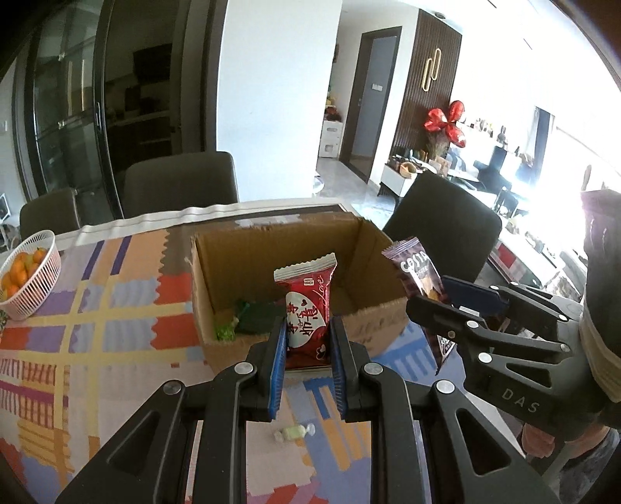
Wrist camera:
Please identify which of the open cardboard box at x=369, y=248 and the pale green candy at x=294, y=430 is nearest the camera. pale green candy
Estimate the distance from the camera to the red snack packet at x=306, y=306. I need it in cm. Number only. 11.6
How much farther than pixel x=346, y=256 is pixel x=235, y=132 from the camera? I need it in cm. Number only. 74.2
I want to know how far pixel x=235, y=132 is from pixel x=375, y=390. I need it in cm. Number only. 134.1
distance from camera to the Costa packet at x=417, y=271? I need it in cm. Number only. 14.8
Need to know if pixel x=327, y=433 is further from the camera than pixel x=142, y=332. nope
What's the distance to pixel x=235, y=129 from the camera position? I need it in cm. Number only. 108.8
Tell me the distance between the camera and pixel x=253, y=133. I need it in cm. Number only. 114.1
